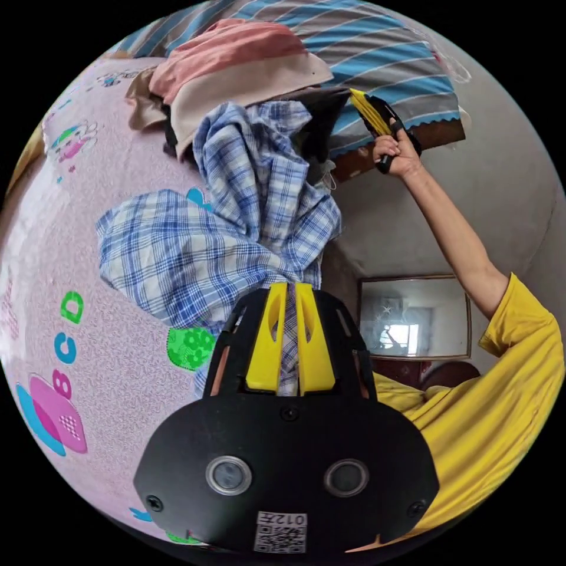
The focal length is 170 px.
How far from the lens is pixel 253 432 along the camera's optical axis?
4.1 centimetres

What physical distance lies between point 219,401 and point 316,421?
0.114 ft

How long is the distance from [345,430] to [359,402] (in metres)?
0.01

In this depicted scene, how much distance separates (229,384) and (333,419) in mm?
43

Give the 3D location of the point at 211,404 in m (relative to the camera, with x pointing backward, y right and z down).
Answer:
(-0.047, -0.026, 0.042)

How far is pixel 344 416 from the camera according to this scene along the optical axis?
4.5 centimetres

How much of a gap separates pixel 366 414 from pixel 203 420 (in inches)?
2.24

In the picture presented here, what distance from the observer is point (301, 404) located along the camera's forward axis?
0.05 metres

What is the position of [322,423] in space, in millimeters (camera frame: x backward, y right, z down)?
(-43, 13, 45)

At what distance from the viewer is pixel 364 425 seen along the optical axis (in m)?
0.04

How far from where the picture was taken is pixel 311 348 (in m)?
0.08

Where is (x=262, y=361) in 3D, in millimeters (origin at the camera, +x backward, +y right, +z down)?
(-70, -10, 33)

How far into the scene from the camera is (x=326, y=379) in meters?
0.06

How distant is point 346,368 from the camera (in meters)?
0.07

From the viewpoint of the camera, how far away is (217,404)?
0.05m

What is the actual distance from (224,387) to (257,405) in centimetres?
1.9

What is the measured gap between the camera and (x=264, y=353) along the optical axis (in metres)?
0.07
